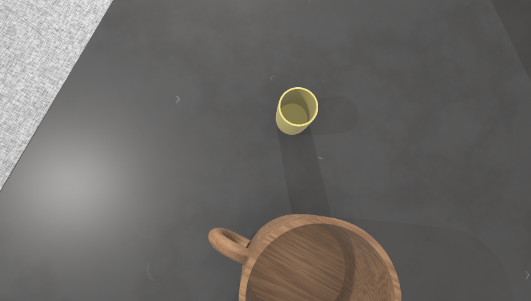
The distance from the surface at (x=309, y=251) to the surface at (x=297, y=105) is 126 millimetres.
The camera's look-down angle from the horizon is 82°.
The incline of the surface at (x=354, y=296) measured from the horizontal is 89°.
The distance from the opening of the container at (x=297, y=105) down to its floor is 44 millimetres.
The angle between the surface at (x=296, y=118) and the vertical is 90°.
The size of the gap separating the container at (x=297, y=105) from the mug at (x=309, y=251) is 67 millimetres.
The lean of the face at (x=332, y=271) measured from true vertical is 90°.
